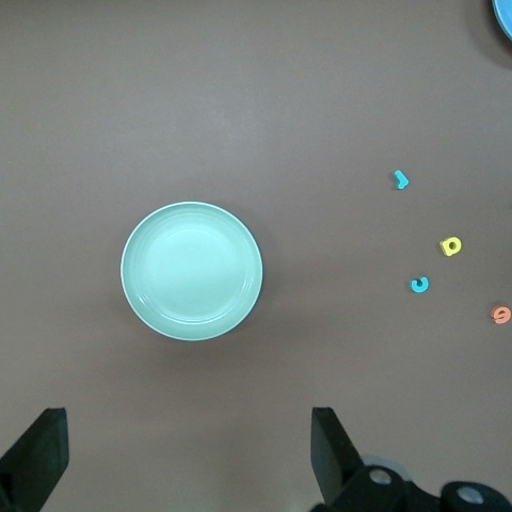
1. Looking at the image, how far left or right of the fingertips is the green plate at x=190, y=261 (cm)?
left: 2.8 cm
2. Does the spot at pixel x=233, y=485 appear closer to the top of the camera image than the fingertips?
no
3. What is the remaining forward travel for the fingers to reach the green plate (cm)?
43.4 cm
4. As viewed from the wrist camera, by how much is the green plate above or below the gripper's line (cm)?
up: 2.3 cm
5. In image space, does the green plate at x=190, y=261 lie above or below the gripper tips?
above
